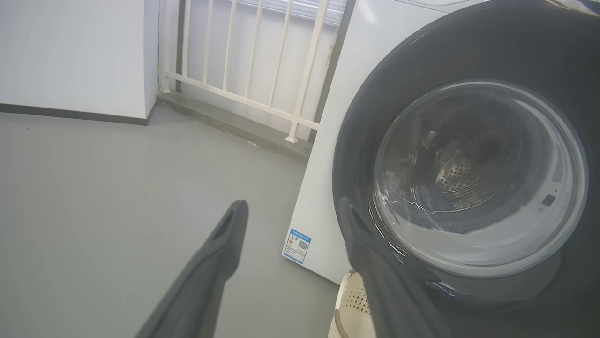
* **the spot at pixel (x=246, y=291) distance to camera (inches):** 23.3
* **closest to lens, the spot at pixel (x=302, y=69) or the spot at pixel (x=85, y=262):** spot at pixel (x=85, y=262)
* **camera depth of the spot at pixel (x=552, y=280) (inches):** 16.6
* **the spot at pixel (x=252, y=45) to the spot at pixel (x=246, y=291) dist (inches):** 46.3
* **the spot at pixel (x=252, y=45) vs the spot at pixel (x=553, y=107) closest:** spot at pixel (x=553, y=107)
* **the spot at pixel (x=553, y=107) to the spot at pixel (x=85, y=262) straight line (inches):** 41.1
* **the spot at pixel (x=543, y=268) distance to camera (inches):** 17.0
